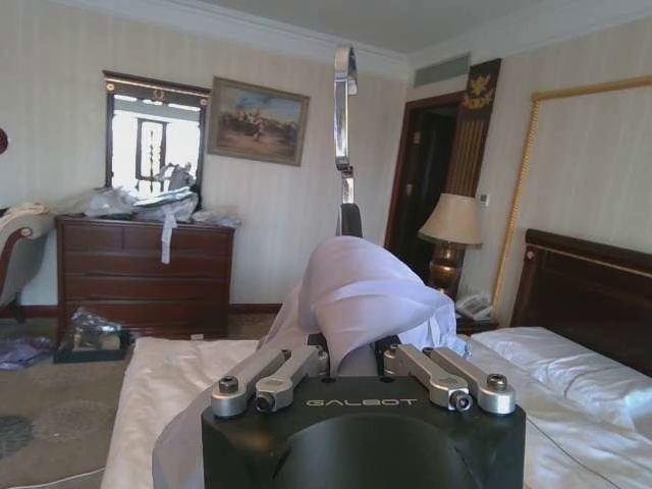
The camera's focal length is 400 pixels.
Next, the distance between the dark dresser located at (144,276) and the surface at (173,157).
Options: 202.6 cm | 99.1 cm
99.1 cm
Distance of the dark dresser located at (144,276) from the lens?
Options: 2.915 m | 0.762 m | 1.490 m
2.915 m
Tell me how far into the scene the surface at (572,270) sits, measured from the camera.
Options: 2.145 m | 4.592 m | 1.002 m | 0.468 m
2.145 m
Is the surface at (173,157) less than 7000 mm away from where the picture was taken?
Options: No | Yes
Yes
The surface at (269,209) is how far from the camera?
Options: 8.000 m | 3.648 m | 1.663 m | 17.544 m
3.648 m
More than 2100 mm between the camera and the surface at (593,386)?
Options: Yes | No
No
